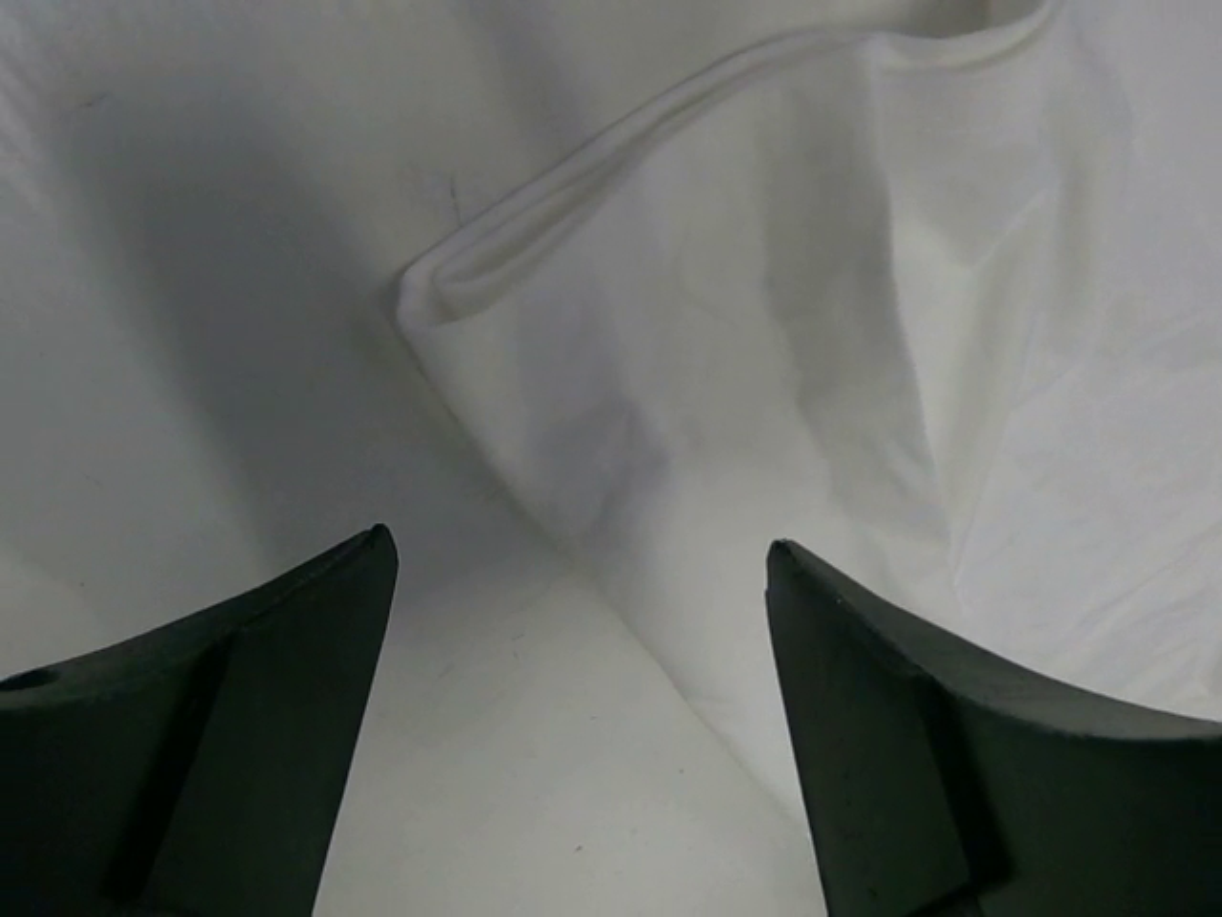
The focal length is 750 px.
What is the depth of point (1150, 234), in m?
0.219
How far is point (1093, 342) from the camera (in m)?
0.240
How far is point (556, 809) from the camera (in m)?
0.266
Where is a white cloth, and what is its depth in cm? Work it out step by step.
Location: (753, 325)
Edges: (578, 560), (1119, 108)
Size in the image = sqrt((1119 - 578)^2 + (560 - 108)^2) = 705 px
Physical size: about 18.0 cm
Distance = focal length * physical size / size in the image = 750 * 18.0 / 705 = 19.1 cm
